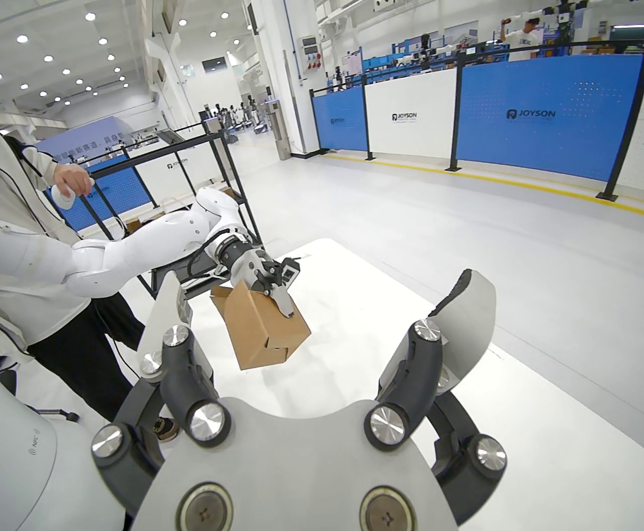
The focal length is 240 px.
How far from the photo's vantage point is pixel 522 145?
2.166 metres

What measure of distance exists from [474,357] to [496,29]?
5.366 metres

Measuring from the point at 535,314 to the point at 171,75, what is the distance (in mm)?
6354

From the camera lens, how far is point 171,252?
44.1cm

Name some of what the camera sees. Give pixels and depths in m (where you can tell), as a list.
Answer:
- hand controller (66, 193)
- carton (261, 327): 0.304 m

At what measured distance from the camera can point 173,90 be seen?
4594mm

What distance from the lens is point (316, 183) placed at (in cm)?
339.2

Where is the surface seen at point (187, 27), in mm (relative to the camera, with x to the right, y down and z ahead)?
(-2260, -4639, 4442)

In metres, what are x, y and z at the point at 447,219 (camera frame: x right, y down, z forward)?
(1.205, -0.370, 1.995)

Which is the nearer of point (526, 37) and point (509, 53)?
point (509, 53)

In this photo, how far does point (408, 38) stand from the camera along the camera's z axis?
13.176 feet

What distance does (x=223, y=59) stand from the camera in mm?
4917

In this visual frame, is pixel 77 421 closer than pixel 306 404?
No

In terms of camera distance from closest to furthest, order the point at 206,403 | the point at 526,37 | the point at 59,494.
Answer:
the point at 206,403, the point at 59,494, the point at 526,37

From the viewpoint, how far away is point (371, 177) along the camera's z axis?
3140 mm

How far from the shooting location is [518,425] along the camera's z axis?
13.42 inches

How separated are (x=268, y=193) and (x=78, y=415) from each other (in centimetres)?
297.5

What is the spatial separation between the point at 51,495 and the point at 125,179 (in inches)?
160.57
